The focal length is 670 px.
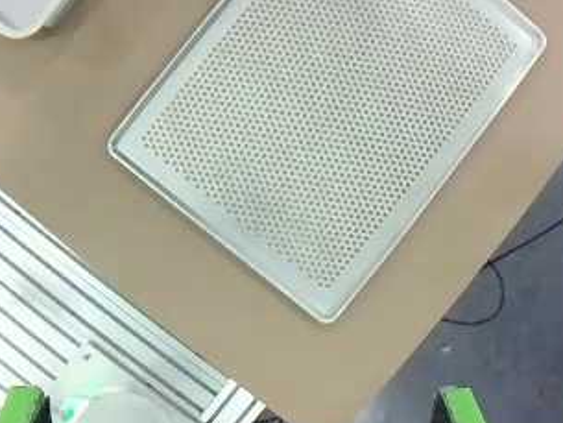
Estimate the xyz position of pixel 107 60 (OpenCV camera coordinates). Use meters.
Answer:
(-0.185, -0.164, 0.690)

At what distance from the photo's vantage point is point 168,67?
684 millimetres

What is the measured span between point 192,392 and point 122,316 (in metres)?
0.135

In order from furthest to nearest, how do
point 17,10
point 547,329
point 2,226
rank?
1. point 547,329
2. point 2,226
3. point 17,10

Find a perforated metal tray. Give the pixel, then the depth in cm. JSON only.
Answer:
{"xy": [327, 95], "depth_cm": 70.1}

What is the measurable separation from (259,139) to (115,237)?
185 millimetres

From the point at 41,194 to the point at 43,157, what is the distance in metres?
0.040

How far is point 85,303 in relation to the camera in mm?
836

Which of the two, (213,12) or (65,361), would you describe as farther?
(65,361)

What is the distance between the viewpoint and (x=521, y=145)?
71.5 cm

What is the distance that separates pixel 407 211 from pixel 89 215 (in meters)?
0.340

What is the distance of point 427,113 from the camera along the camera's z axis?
706 millimetres

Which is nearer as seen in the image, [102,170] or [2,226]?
[102,170]

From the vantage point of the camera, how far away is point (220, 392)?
0.848 m

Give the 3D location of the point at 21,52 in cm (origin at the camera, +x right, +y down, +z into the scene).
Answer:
(-28.5, -17.7, 68.5)

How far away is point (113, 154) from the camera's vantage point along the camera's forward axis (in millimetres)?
683

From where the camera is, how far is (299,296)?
27.70 inches

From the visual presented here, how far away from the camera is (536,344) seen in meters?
1.650
